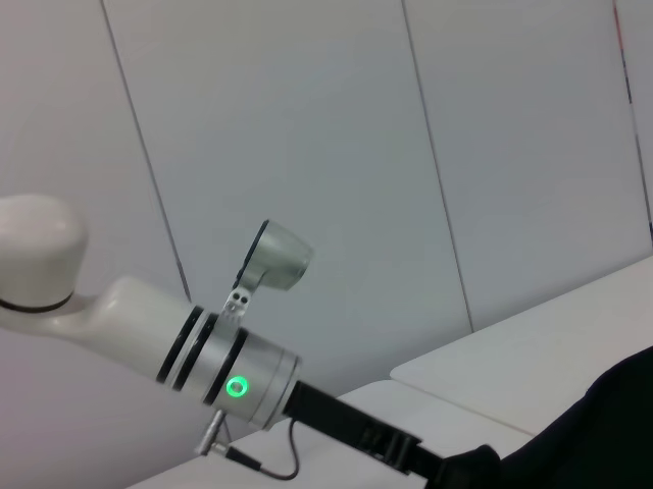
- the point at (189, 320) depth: 425 millimeters
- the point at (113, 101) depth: 735 millimeters
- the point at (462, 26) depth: 900 millimeters
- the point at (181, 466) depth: 721 millimeters
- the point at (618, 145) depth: 1023 millimeters
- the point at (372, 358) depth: 884 millimeters
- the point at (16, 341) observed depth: 714 millimeters
